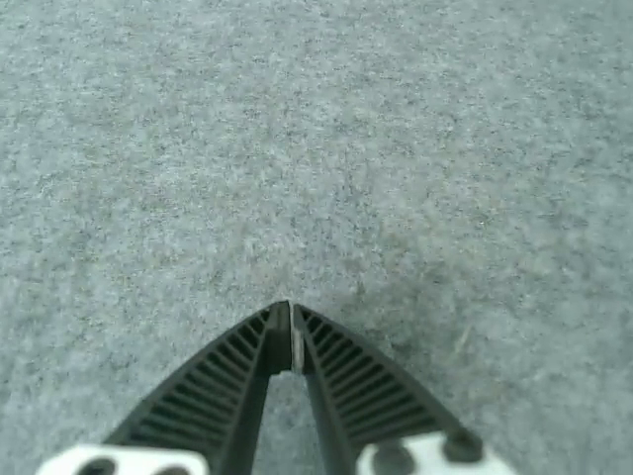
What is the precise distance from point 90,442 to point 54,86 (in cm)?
20.4

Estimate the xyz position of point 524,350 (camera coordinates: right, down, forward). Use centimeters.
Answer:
(9.0, 4.8, 19.3)

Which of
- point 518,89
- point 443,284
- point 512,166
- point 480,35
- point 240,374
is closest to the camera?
point 240,374

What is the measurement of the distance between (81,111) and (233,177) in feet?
0.324

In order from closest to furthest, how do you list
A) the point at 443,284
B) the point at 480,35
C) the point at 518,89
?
the point at 443,284
the point at 518,89
the point at 480,35

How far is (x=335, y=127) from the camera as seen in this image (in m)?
0.259

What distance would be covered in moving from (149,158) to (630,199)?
10.26 inches

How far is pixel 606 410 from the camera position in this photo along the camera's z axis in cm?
18.1

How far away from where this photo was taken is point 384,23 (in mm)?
318

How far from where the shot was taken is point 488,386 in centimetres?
18.4

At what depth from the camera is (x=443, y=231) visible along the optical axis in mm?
224

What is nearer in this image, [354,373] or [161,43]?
[354,373]

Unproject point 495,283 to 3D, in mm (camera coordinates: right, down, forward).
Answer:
(85, 21, 210)

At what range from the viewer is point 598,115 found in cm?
28.0

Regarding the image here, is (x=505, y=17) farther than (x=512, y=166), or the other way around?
(x=505, y=17)

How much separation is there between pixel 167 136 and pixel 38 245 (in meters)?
0.086

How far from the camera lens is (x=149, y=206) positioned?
0.723 feet

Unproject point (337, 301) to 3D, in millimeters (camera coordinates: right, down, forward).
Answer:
(10, 28, 199)

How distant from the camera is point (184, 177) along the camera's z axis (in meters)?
0.232

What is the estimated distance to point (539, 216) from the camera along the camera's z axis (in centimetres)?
23.3

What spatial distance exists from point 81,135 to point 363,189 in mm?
155

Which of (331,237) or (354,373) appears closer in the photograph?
(354,373)

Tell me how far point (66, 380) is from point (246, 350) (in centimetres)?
10.3
